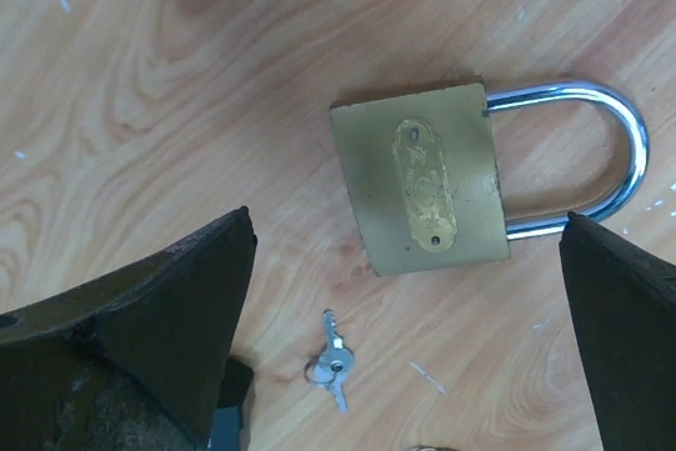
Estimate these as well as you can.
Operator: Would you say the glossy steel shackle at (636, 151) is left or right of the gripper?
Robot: right
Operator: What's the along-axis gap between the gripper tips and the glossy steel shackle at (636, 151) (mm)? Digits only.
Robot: 35
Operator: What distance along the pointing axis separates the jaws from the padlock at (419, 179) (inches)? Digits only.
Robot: 1.0
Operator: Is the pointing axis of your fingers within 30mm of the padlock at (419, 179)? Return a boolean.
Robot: true
